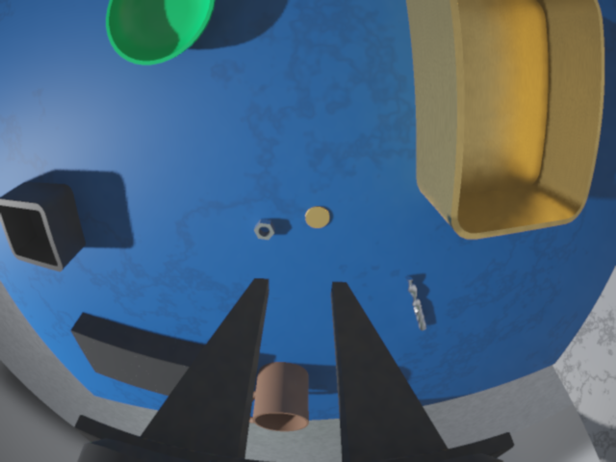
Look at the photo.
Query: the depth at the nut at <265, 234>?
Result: 25.8 cm
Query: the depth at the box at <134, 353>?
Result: 30.7 cm
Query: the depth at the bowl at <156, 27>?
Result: 16.3 cm
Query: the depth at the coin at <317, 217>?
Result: 25.3 cm
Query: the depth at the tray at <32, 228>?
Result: 24.9 cm
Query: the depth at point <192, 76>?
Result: 19.0 cm
